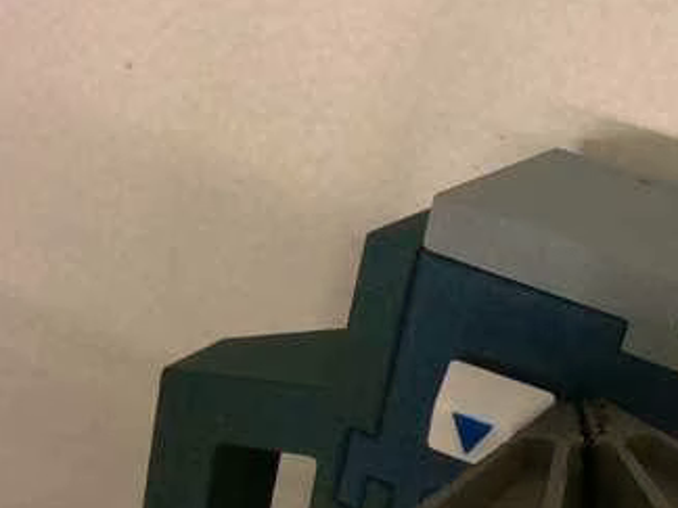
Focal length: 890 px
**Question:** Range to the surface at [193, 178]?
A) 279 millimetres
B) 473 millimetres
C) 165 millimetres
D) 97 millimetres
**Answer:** A) 279 millimetres

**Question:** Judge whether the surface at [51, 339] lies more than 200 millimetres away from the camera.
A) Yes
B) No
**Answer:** A) Yes

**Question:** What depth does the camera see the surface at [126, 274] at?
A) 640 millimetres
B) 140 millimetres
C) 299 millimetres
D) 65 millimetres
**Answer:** C) 299 millimetres

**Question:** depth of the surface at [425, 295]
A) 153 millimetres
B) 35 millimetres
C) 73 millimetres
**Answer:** A) 153 millimetres

